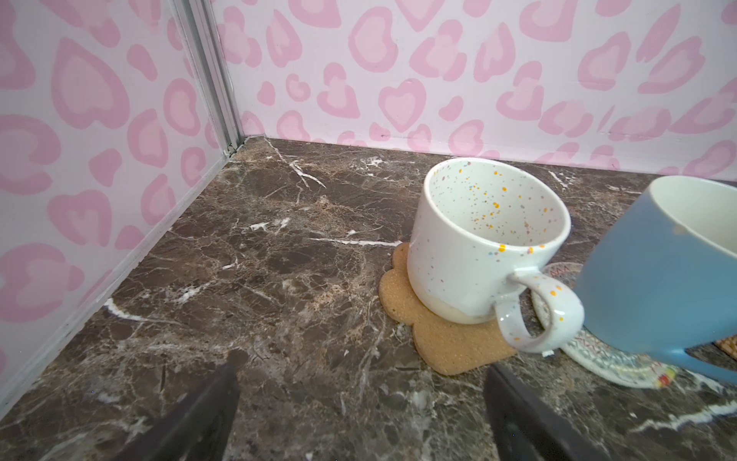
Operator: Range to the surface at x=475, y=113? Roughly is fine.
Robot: ~16 in
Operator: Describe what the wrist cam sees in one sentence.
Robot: A white speckled mug on a brown scalloped coaster and a blue mug on a patterned light coaster sit on a dark marbled surface, with pink heart-patterned panels behind and to the left.
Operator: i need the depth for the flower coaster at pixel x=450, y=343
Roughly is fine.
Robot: ~8 in
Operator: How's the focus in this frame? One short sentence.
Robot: The mugs and the surface are fairly sharp, but the dark gripper tips at the bottom edge are blurry.
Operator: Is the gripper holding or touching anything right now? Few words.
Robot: Nothing that I can see
